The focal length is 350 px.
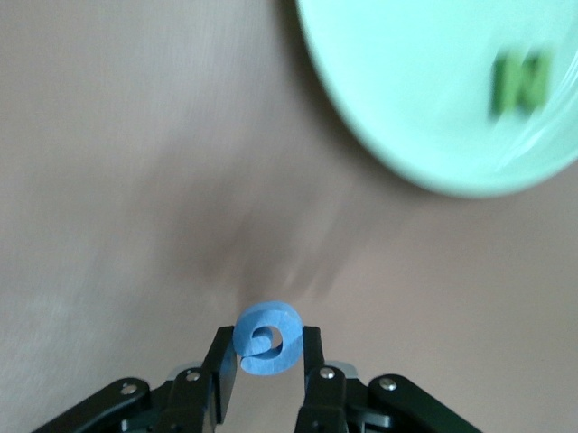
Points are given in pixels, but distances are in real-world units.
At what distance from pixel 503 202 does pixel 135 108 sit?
0.208 meters

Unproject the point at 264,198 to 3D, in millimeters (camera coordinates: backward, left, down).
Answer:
(-173, 13, -9)

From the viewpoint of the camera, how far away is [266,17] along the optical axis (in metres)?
0.156

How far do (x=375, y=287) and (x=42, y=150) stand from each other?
0.176m

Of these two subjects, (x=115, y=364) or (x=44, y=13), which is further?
(x=115, y=364)

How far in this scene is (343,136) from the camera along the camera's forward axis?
175mm

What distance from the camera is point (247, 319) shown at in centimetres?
14.4

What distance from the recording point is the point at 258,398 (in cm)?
19.7

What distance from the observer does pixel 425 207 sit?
0.196 m

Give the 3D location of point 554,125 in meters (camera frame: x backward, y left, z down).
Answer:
(-0.196, -0.149, -0.052)

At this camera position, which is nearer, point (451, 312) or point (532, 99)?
point (532, 99)

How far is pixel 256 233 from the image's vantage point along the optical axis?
0.176m

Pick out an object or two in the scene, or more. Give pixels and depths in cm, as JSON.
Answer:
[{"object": "green letter", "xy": [523, 83], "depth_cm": 18.6}, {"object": "pale green plate", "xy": [406, 100], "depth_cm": 17.5}, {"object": "round blue letter", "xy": [266, 326], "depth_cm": 15.5}]

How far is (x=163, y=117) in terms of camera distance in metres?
0.154

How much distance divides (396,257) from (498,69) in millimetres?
114

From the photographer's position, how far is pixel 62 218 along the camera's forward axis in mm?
153

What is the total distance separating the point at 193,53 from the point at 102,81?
0.131ft

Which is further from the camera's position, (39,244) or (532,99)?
(532,99)
